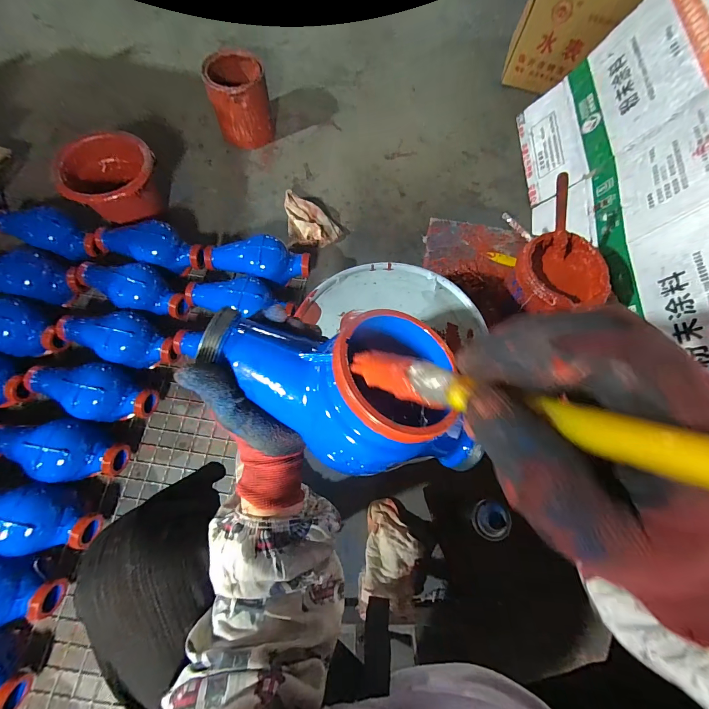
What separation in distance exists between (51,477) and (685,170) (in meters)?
1.303

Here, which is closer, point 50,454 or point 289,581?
point 289,581

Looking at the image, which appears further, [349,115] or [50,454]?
[349,115]

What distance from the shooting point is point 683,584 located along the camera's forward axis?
0.116 m

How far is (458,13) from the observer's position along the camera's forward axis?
1135 millimetres

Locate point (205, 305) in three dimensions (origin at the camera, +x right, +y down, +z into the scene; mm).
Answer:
(-357, -117, 795)

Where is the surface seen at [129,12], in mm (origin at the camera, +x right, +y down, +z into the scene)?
(-859, -1304, 1266)

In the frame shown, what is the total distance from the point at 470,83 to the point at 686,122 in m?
0.677

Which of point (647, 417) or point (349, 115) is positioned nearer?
point (647, 417)

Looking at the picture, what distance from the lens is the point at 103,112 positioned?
3.443 feet

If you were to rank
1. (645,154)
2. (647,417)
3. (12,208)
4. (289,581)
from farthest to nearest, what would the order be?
(12,208) > (645,154) > (289,581) > (647,417)

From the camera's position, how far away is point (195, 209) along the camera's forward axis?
0.934 m

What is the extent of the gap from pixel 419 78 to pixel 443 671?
1433 millimetres

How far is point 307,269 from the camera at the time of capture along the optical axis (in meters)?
0.790

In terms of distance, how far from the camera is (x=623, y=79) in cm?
78.5

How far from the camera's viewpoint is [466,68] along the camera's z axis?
1100 millimetres

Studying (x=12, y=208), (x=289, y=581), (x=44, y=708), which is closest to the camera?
(x=289, y=581)

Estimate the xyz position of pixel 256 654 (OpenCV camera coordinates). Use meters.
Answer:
(-0.070, 0.215, 0.237)

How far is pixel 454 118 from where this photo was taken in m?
1.052

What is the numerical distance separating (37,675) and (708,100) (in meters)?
1.612

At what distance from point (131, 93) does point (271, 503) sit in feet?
4.516

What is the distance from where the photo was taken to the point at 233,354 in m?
0.237

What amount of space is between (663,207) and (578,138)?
1.239 ft
